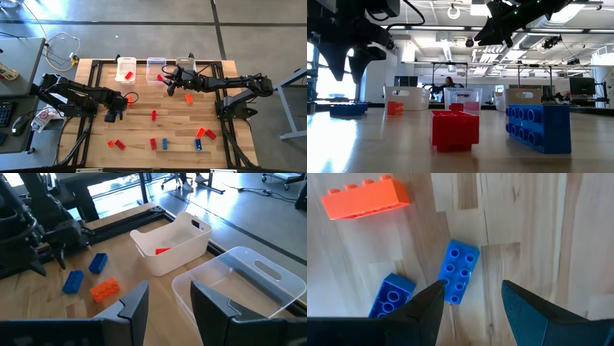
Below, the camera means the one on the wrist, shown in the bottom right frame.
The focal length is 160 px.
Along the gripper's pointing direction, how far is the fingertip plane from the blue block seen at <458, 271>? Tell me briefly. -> Close to 5.0 cm.
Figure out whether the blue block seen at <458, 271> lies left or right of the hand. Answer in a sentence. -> The answer is left.
